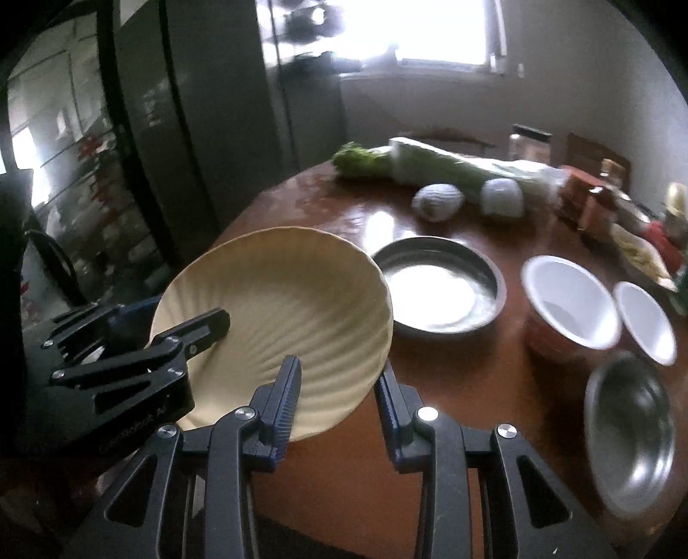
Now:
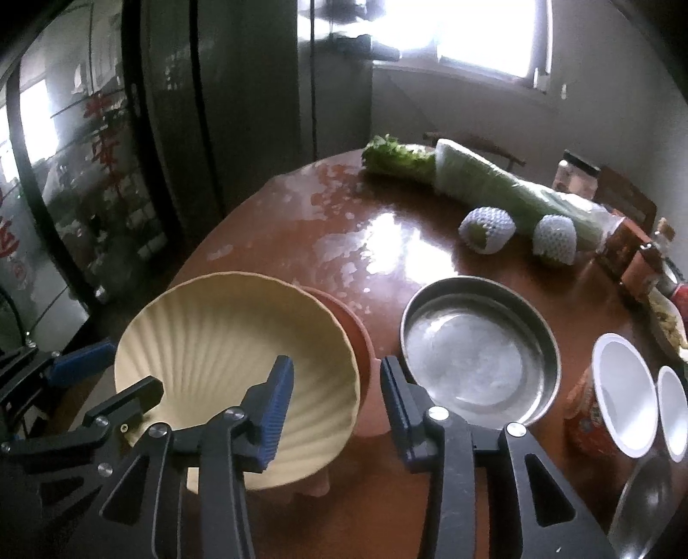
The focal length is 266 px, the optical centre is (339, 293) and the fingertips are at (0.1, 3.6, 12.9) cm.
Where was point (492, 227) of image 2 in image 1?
[438, 198]
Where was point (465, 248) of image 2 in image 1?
[423, 221]
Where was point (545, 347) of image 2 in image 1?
[490, 278]
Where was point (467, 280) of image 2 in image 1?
[416, 240]
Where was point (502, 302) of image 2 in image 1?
[448, 251]
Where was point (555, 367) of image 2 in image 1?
[497, 289]
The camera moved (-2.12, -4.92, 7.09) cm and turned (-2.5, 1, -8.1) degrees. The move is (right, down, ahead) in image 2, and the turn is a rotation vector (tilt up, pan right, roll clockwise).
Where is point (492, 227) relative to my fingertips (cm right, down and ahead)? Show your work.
In image 1: (438, 198)
Lens distortion: too large to triangulate
Depth ≈ 24.2 cm
Right of the camera ≈ 16.2 cm
Down from the camera ≈ -7.1 cm
From the fingertips = (right, down, depth) - fingertips = (16.2, -7.1, 24.2) - (0.1, 3.6, 12.9) = (16.1, -10.7, 11.3) cm
Would the fingertips close on that exact spot? no
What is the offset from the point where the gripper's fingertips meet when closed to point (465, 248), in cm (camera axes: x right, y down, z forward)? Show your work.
In image 1: (423, 221)
Lens distortion: too large to triangulate
Depth ≈ 28.0 cm
Right of the camera ≈ 14.6 cm
Down from the camera ≈ -5.2 cm
From the fingertips = (right, down, depth) - fingertips = (14.6, -5.2, 28.0) - (0.1, 3.6, 12.9) = (14.5, -8.8, 15.1) cm
Would the fingertips close on that exact spot? no
